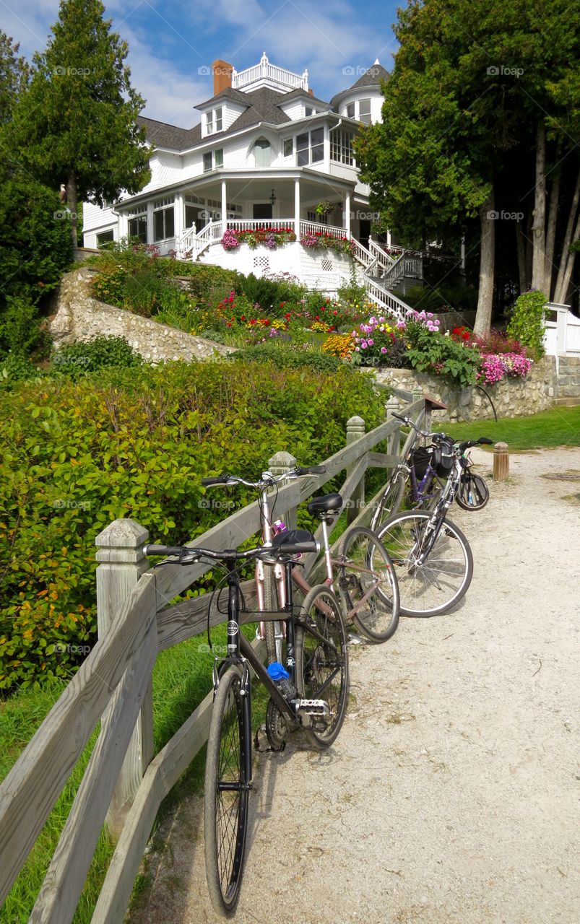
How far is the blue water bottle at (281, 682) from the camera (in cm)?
325.6
